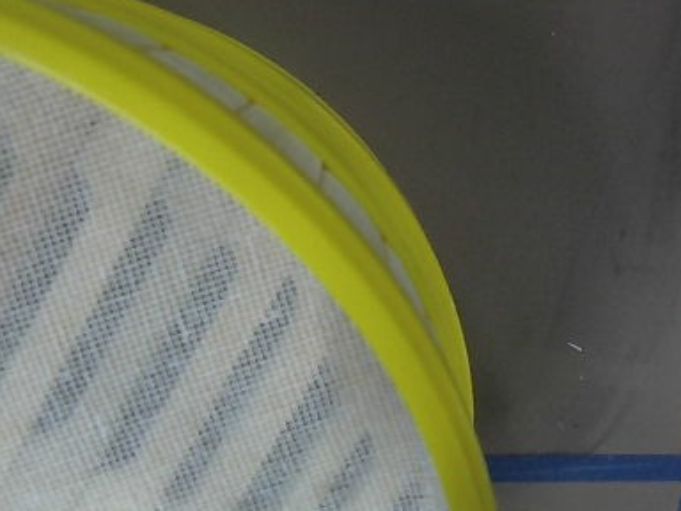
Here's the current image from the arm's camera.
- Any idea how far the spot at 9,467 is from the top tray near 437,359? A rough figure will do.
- 10 centimetres
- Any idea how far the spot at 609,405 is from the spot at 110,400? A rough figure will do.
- 16 centimetres
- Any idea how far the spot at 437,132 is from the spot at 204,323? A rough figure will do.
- 11 centimetres
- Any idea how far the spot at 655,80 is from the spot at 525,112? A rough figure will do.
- 4 centimetres
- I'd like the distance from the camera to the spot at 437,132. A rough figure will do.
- 24 centimetres
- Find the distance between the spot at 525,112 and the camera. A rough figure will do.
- 24 centimetres
